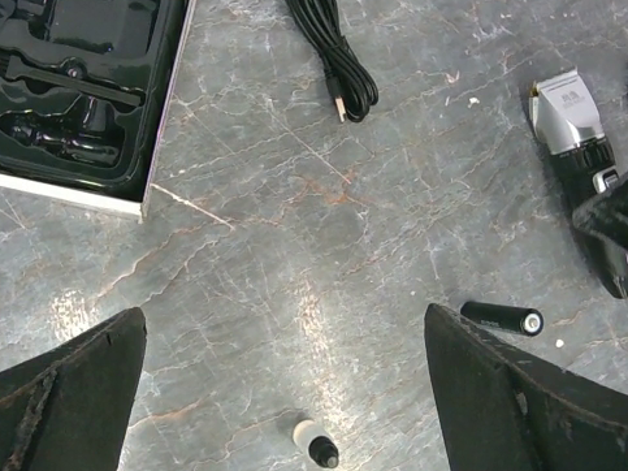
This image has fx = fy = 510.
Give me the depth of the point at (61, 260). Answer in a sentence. From where the picture was taken, the point at (61, 260) is about 30.6 centimeters away.
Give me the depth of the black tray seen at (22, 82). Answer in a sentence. From where the picture was taken, the black tray seen at (22, 82) is about 25.8 centimeters away.
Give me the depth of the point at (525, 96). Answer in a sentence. From where the picture was taken, the point at (525, 96) is about 41.5 centimeters away.
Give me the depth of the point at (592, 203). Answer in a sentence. From where the picture was taken, the point at (592, 203) is about 35.1 centimeters away.
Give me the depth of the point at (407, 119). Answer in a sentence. From where the picture was taken, the point at (407, 119) is about 38.3 centimeters away.
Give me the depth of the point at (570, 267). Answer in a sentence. From where the picture was taken, the point at (570, 267) is about 41.9 centimeters away.
